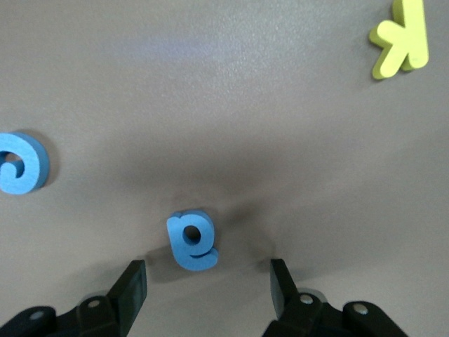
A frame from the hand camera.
the curled blue letter @ (22, 175) left/right from fingers:
left: 91 mm
in-hand camera vertical offset from the tool axis to the curled blue letter @ (22, 175):
up: 60 mm
